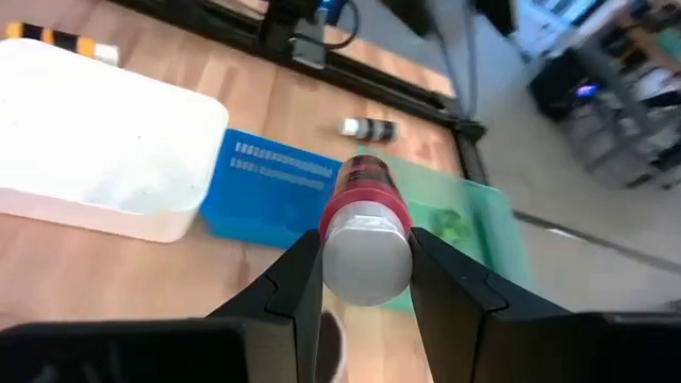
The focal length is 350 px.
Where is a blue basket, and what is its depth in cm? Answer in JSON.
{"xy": [272, 182], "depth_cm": 42.7}
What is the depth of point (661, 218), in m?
2.973
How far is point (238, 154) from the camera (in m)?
0.398
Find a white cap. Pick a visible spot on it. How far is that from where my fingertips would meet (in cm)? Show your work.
Where the fingertips would meet: pixel (372, 248), depth ≈ 10.9 cm
White cap: pixel (365, 251), depth ≈ 9.7 cm
Forward = object depth − fingertip depth = 9.7 − 10.9 = -1.2 cm
Right of the fingertips ≈ -0.3 cm
Down from the fingertips ≈ -0.1 cm
Total distance = √(forward² + right² + down²) = √((-1.2)² + (-0.3)² + (-0.1)²) = 1.2 cm
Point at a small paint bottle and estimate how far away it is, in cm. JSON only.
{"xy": [377, 131], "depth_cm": 53.4}
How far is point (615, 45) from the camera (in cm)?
306.2
